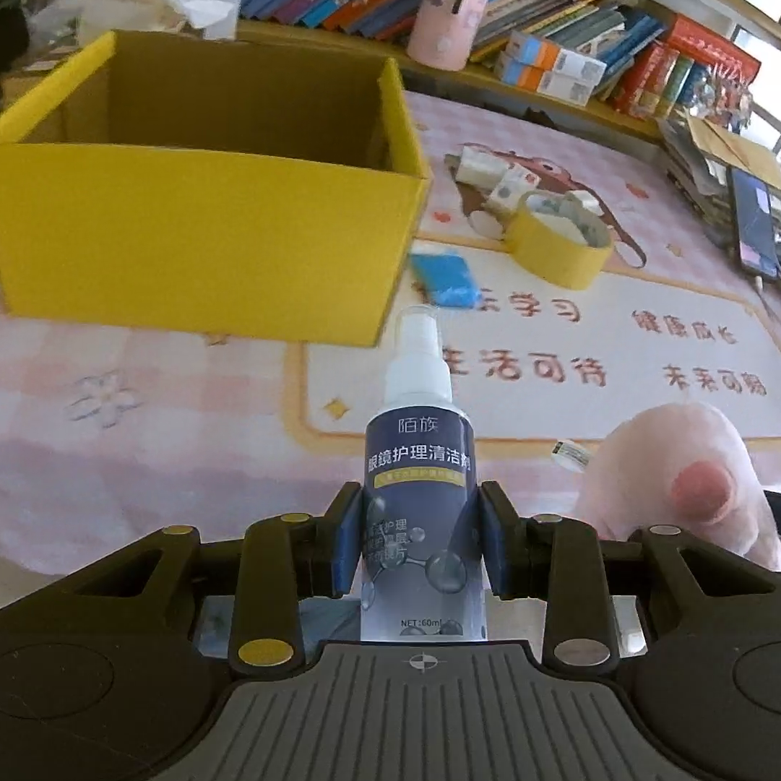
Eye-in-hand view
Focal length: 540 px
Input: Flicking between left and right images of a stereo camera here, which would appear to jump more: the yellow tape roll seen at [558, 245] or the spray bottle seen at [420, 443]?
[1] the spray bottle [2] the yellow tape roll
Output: [1] the spray bottle
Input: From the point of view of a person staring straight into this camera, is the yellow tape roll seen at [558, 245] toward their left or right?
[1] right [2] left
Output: [2] left
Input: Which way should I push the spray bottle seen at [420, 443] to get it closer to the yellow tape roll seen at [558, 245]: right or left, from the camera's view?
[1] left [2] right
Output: [2] right
